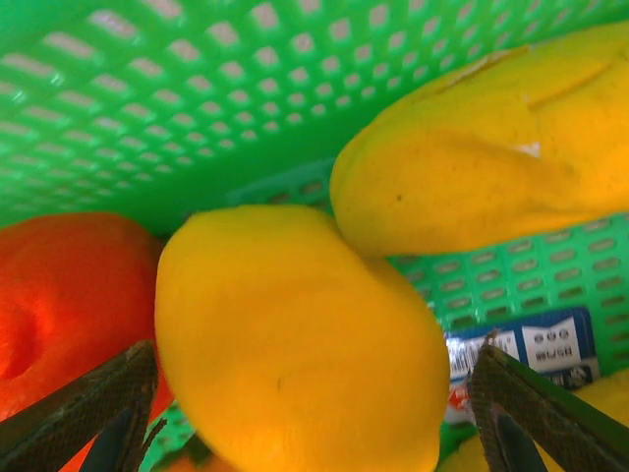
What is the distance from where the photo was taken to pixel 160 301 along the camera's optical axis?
3.53 inches

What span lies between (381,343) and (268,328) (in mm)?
25

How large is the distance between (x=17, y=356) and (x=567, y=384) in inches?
6.33

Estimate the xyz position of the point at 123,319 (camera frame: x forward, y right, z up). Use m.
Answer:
(0.103, -0.050, -0.023)

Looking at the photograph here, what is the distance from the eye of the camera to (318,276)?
85 mm

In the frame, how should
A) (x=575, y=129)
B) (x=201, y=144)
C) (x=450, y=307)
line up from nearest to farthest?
(x=575, y=129) < (x=201, y=144) < (x=450, y=307)

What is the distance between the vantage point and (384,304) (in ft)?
0.283

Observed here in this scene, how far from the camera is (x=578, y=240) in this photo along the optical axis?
119 millimetres

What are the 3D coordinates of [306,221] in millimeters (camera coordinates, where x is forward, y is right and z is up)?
(95, -1, 3)

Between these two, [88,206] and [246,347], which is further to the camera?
[88,206]

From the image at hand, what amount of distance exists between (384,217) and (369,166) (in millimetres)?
12

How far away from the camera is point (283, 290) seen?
3.25 inches

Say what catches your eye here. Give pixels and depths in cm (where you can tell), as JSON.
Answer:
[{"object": "yellow fruit", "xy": [295, 334], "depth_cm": 8.0}, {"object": "orange-red fruit", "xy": [59, 295]}, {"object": "green basket", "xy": [197, 98]}]

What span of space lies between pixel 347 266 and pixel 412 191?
22 millimetres

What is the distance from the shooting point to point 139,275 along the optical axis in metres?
0.111

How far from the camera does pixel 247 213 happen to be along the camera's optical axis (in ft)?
0.321

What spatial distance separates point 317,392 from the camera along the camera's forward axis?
3.06 inches

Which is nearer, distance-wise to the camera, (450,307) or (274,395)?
(274,395)
